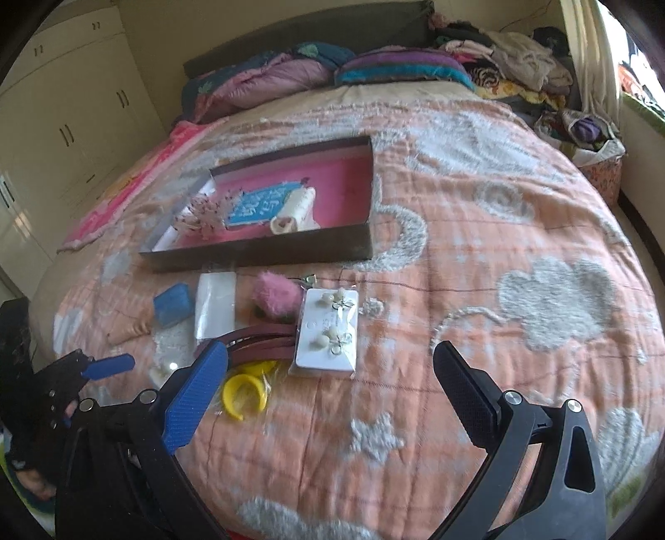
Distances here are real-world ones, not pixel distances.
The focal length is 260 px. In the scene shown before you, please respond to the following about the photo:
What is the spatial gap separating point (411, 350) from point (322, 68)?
53.50 inches

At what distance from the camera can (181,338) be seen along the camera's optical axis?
8.57 inches

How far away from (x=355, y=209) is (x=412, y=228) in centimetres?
6.8

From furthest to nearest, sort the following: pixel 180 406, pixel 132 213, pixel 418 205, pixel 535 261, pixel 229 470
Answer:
pixel 132 213 > pixel 418 205 > pixel 535 261 > pixel 229 470 > pixel 180 406

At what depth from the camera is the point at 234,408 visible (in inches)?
6.47

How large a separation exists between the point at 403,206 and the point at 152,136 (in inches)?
120.31

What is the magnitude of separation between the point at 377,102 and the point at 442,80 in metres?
0.555

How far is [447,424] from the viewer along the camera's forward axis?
4.99 inches

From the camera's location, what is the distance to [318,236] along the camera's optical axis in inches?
8.27

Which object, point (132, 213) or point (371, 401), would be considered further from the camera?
point (132, 213)

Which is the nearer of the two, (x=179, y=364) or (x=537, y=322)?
(x=537, y=322)

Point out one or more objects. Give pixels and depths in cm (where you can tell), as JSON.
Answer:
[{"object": "yellow bangle", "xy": [245, 393]}, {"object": "earring card", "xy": [331, 332], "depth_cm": 17.3}, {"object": "pink pompom", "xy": [277, 296], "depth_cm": 19.2}]

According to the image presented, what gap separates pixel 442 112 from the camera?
48.6 cm

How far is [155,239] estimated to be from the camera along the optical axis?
30.1 centimetres

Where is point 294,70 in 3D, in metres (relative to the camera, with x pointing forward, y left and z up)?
(0.991, 0.183, 1.026)

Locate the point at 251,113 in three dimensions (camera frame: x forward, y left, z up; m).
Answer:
(0.997, 0.377, 0.754)

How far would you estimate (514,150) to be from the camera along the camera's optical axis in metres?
0.310

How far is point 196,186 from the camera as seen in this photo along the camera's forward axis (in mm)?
385
